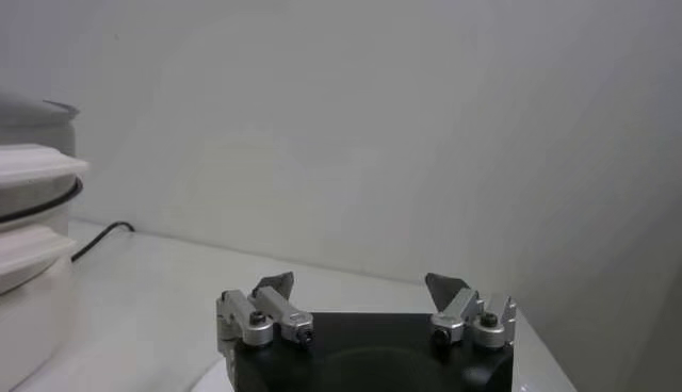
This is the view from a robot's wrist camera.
<question>Camera-to-pixel 383,293 range, in mm?</question>
<answer>528</answer>
<question>How far away from the viewer does pixel 471,27 sit, in mm?</question>
<answer>484</answer>
<question>What's the difference between how far pixel 244,115 is and how far pixel 31,299 is from the camera, in mm?</question>
<answer>282</answer>
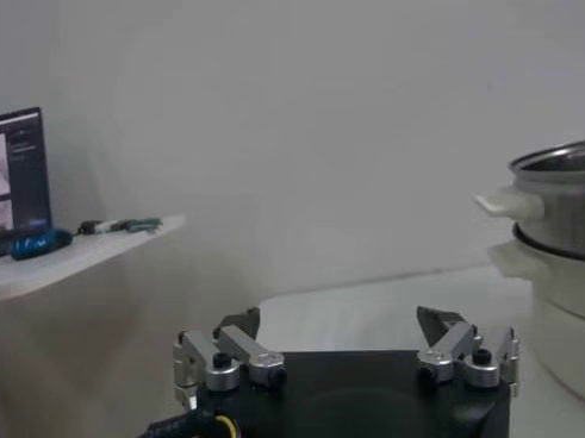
<question>Camera-to-pixel 280,307 range, in mm?</question>
<answer>742</answer>
<question>How far away from the viewer does pixel 187,145 sit, in mm?</question>
<answer>821</answer>
<question>What's the difference between how far pixel 456,207 is and how far pixel 572,163 is from the camera, in mm?</question>
<answer>285</answer>
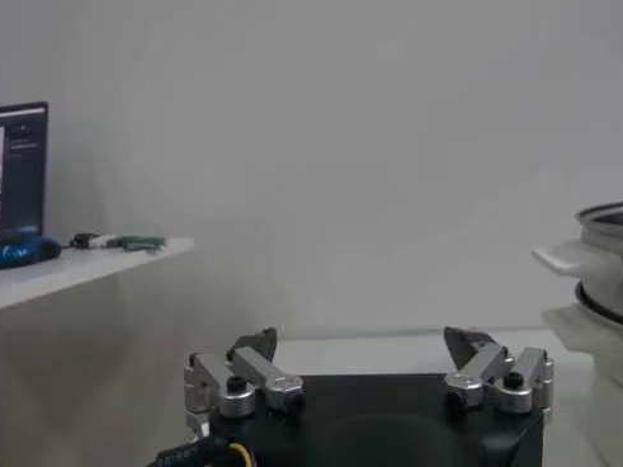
<question>Camera-to-pixel 584,282 range, in mm?</question>
<answer>349</answer>
<question>How far away from the viewer does pixel 387,178 sit, in mm?</question>
<answer>711</answer>
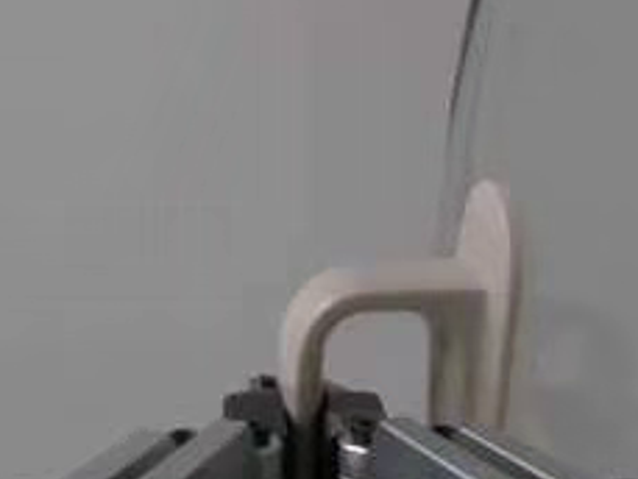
<question>Camera-to-pixel 227,20 range, in mm?</question>
<answer>631</answer>
<question>How far away from the viewer does pixel 430,87 sit, in mm?</question>
<answer>624</answer>
